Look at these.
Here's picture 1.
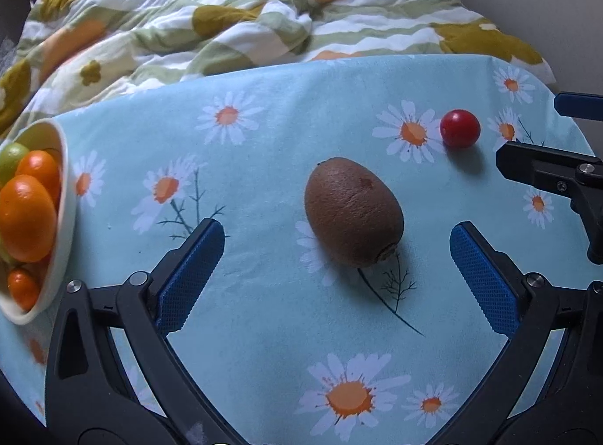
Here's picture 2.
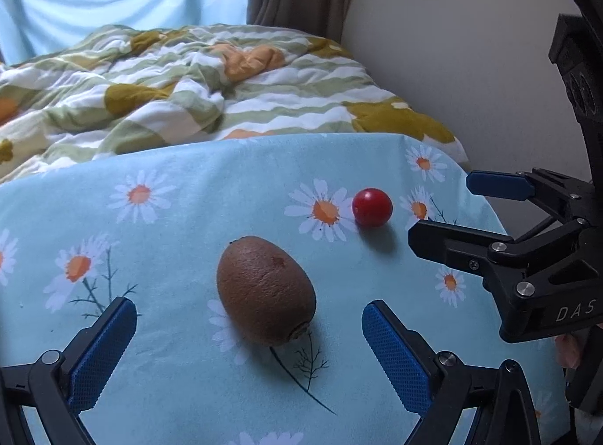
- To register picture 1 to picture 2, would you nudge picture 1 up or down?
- down
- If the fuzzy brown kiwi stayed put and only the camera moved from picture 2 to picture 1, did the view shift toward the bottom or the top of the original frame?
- the bottom
